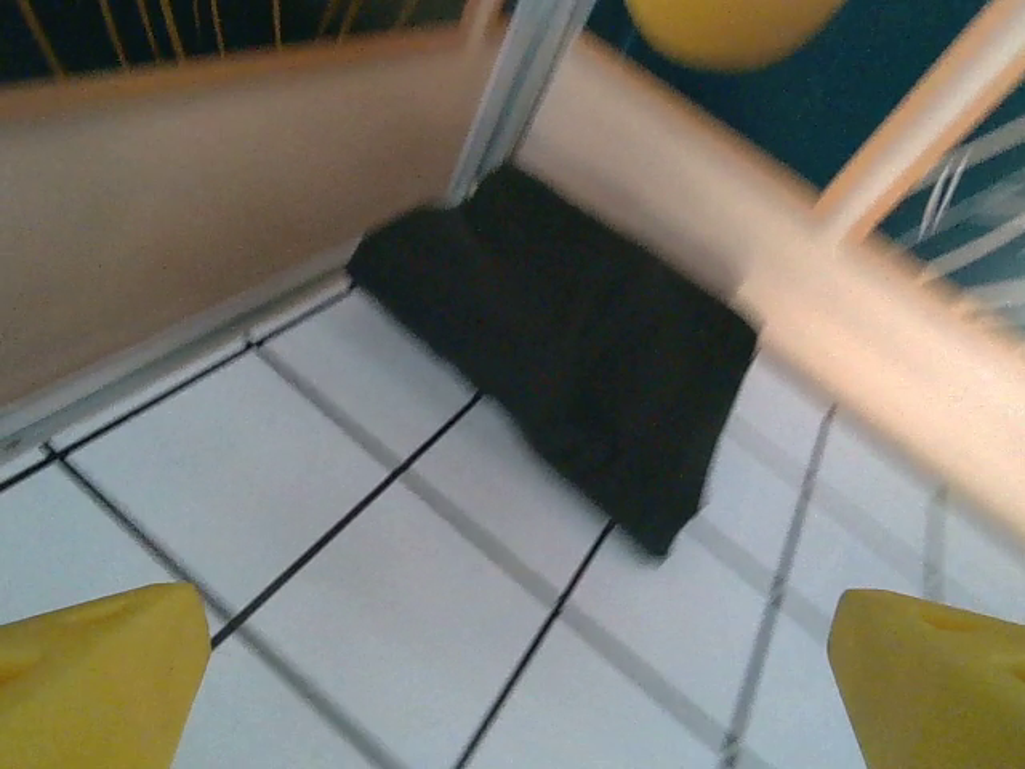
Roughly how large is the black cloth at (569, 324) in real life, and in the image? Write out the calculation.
Physical size ≈ 20.6 cm
Endpoints: (440, 210), (712, 451)
Apparent size = √((712 − 440)² + (451 − 210)²) = 363 px
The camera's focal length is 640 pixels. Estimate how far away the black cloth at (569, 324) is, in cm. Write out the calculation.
Distance from the camera = focal length × physical size ÷ apparent size = 640 × 20.6 ÷ 363 = 36.3 cm
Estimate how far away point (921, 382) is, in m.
0.465
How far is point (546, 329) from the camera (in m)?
0.348
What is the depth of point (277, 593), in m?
0.252
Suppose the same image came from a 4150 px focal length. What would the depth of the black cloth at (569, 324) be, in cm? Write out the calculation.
Distance from the camera = focal length × physical size ÷ apparent size = 4150 × 20.6 ÷ 363 = 235.5 cm
